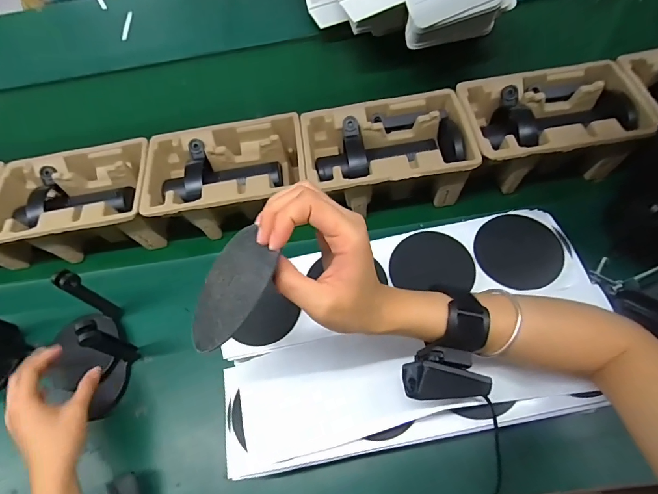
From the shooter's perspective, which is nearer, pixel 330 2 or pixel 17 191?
pixel 17 191

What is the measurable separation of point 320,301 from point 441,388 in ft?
0.438

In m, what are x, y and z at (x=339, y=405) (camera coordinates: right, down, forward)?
(0.010, 0.161, 0.386)

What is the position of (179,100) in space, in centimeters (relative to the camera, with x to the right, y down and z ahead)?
(-42.0, -41.1, 106.4)

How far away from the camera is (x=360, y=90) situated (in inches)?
35.76

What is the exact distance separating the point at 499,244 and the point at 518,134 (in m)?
0.146

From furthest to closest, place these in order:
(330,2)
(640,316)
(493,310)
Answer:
(330,2), (640,316), (493,310)

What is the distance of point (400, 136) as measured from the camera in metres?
0.553

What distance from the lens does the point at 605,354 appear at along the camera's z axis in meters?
0.327

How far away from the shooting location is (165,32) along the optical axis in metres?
1.038

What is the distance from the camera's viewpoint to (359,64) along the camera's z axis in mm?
856

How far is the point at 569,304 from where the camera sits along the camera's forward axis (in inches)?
13.40

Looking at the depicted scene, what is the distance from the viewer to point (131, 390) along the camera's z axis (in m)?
0.495

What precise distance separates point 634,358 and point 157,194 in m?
0.572

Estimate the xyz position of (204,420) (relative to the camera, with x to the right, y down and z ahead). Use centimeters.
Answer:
(-15.2, 21.3, 46.5)

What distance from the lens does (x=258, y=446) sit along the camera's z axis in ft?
1.241

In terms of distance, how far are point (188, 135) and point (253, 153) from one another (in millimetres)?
98

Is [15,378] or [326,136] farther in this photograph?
[326,136]

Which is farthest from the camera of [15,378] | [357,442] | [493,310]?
[15,378]

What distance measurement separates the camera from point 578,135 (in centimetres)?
47.3

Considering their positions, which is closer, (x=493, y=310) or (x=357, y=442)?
(x=493, y=310)

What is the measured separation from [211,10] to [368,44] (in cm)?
49.5

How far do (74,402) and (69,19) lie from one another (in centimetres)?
113.3
